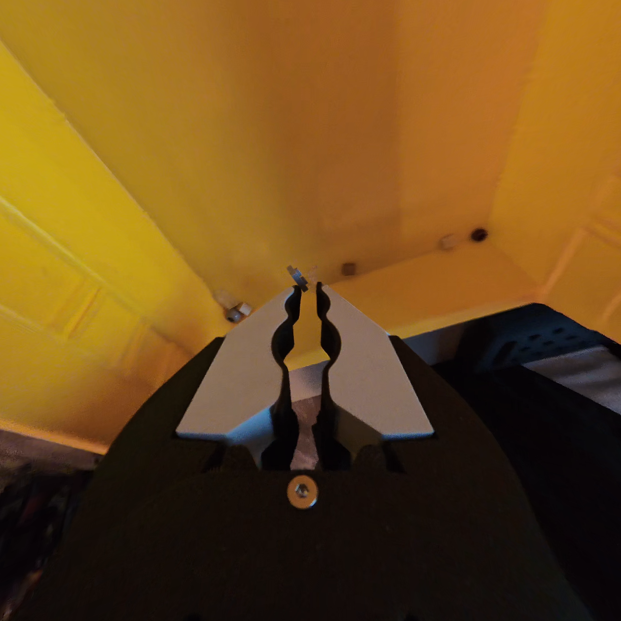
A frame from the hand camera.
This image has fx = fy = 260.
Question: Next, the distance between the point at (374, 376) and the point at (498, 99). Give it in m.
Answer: 0.136 m

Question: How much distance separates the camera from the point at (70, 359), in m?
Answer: 0.086 m

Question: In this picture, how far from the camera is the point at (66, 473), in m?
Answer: 2.340 m

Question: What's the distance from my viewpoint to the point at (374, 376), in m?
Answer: 0.079 m

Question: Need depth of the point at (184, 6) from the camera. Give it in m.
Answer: 0.085 m

